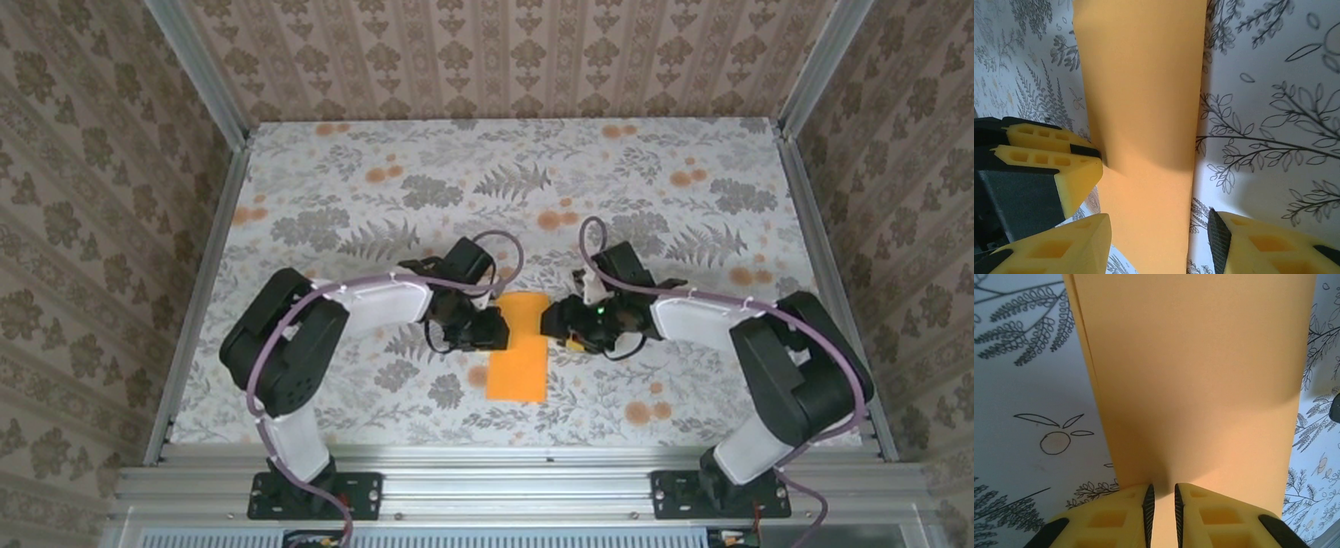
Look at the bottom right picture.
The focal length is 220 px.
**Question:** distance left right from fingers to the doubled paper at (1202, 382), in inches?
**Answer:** Relative to the jaws, the side-to-side position of the doubled paper at (1202, 382) is 0.6 in to the right.

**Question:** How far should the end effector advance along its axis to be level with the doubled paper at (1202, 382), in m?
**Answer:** The axial distance from the jaws to the doubled paper at (1202, 382) is 0.013 m.

